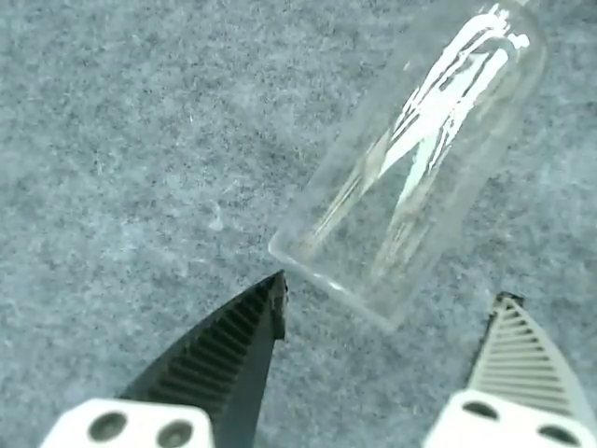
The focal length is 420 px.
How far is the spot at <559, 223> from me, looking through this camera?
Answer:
135 millimetres
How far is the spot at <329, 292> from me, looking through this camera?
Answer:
137 millimetres
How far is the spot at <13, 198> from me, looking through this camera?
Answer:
149 millimetres
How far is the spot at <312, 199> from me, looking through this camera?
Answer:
141 millimetres
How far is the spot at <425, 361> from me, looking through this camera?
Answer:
132 millimetres
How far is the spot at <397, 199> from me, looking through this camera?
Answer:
139 millimetres
